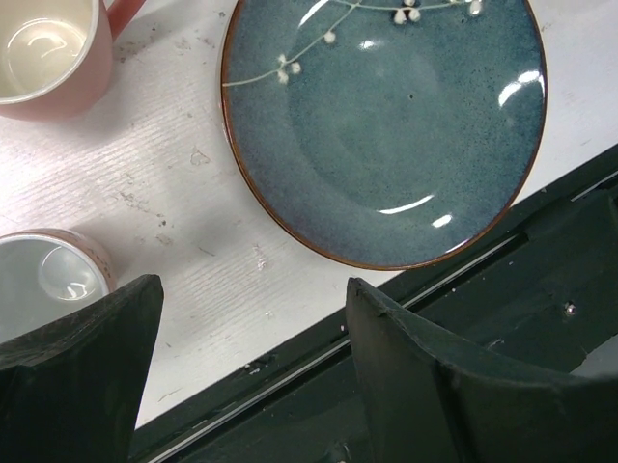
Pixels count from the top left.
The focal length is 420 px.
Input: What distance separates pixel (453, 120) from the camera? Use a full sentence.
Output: Relative to the camera, pixel (453, 120) sits at a depth of 29.0 centimeters.
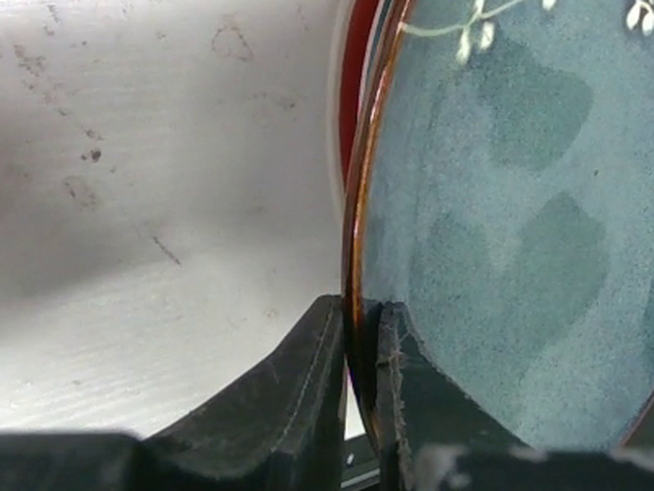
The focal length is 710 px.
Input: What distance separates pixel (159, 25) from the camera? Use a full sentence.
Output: Relative to the camera, pixel (159, 25) sits at a depth of 19.6 centimeters.
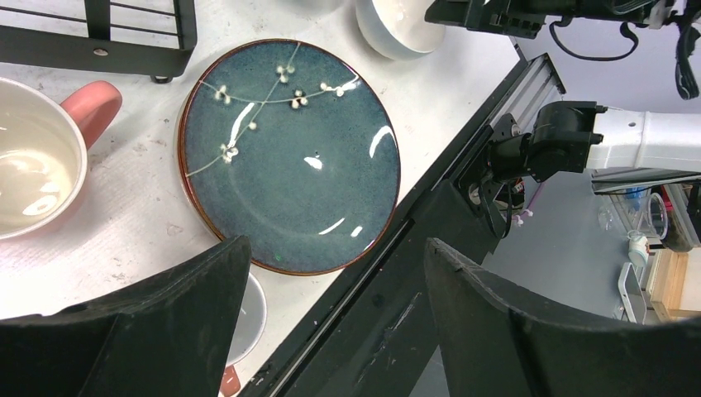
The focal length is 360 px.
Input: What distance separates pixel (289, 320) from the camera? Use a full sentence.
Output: Relative to the camera, pixel (289, 320) sits at a depth of 35.1 centimeters.
